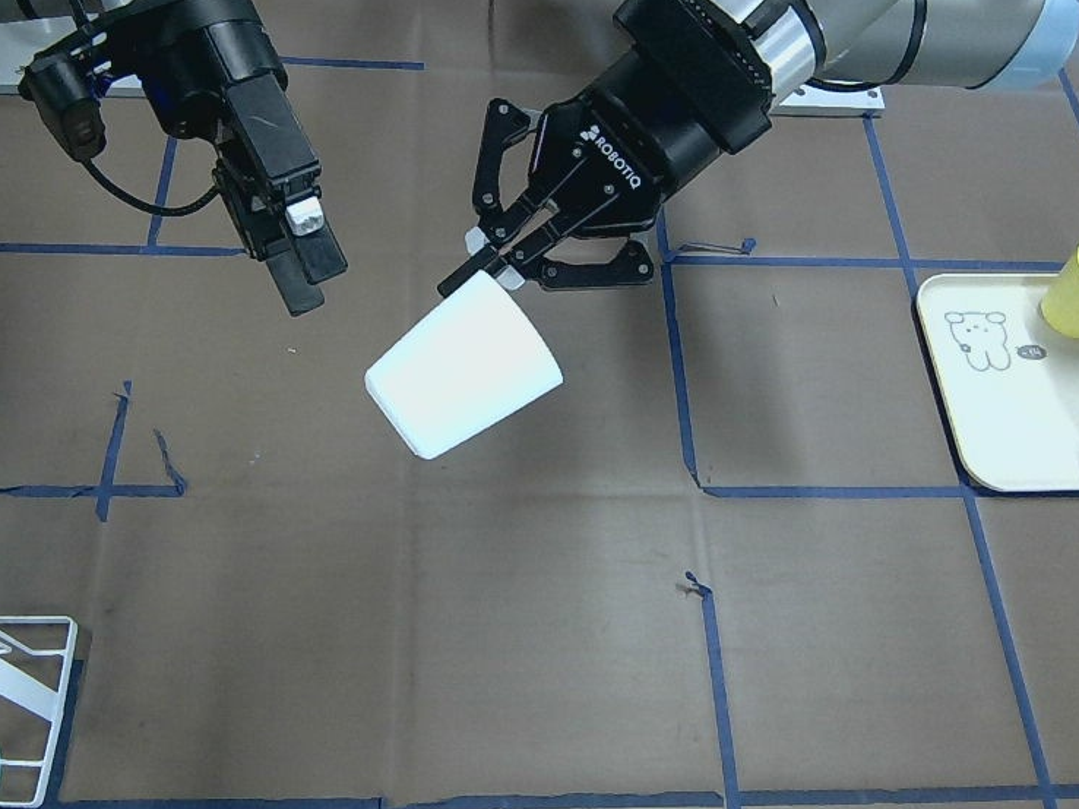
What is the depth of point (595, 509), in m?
0.856
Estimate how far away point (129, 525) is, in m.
0.830
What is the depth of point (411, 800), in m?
0.737
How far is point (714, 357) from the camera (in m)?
0.933
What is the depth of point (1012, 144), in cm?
108.3
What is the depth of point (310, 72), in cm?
108.2
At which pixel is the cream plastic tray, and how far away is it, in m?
(1027, 405), 0.920 m
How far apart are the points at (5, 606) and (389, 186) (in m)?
0.500
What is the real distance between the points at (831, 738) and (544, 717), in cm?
21.8
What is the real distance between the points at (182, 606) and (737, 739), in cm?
43.9
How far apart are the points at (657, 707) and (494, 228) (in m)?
0.435
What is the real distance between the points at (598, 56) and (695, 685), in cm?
66.0
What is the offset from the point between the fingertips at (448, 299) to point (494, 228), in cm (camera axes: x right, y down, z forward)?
2.5, -3.6, -1.0
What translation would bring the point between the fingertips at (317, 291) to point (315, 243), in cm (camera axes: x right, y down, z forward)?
0.8, -2.2, -5.4
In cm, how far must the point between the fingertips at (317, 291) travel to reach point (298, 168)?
8.8
